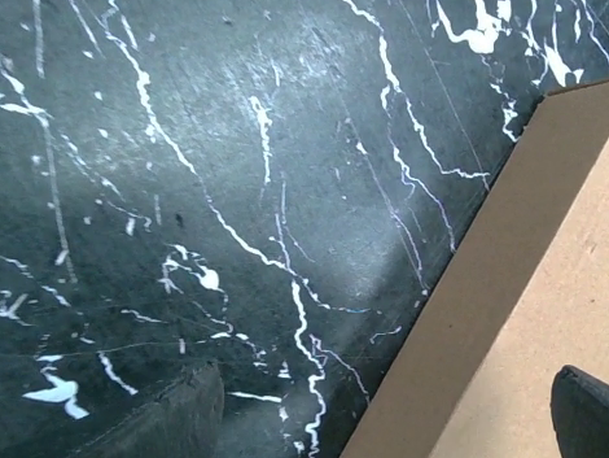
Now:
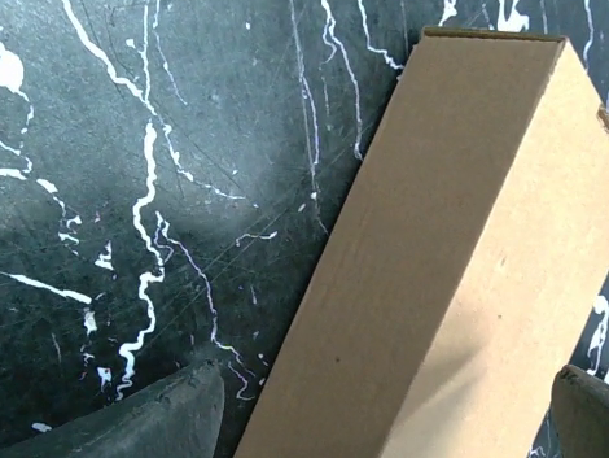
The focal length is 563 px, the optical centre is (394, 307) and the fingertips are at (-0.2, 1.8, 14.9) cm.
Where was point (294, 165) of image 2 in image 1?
[403, 275]
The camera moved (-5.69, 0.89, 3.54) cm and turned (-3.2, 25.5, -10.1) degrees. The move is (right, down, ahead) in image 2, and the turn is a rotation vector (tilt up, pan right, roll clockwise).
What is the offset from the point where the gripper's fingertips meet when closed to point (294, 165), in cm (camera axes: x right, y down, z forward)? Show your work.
Same point in image 1: (403, 275)
Lens distortion: small
With the camera's turn undone = (403, 275) rotated by (3.2, -25.5, 10.1) degrees = (147, 217)
Disparity in x = 147 - 294 = -147 px
Pixels from centre = 147 - 394 = -247 px
Depth = (focal length × move right - pixels from centre × move ahead) / disparity = (563 × (-5.69) - (-247) × 3.54) / (-147) = (-3203.47 - (-874.38)) / (-147) = -2329.09 / (-147) = 15.8 cm
Right of the camera = (x - centre x) × depth / focal length = (294 - 394) × 15.8 / 563 = -2.8 cm
Down from the camera = (y - centre y) × depth / focal length = (165 - 307) × 15.8 / 563 = -4.0 cm
Offset = (right, down, depth) - fingertips = (-2.8, -4.0, 15.8) - (-0.2, 1.8, 14.9) = (-2.6, -5.8, 0.9) cm
Between the fingers? no
